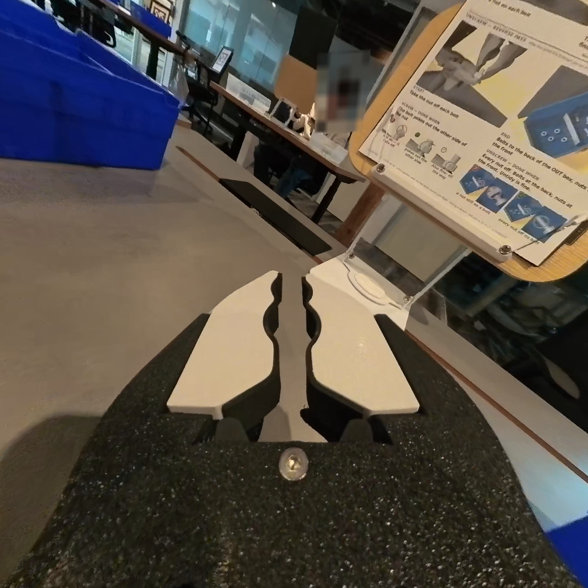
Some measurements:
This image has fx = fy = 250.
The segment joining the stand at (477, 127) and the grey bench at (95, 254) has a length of 0.458 meters.
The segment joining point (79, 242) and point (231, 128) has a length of 5.320 meters.
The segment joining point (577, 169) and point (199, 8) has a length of 6.217 meters.
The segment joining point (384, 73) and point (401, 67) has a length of 3.745 meters.
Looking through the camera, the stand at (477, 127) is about 0.319 meters away.
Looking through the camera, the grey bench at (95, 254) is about 0.208 meters away.
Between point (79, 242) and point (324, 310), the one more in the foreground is point (324, 310).
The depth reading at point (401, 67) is 0.348 meters.
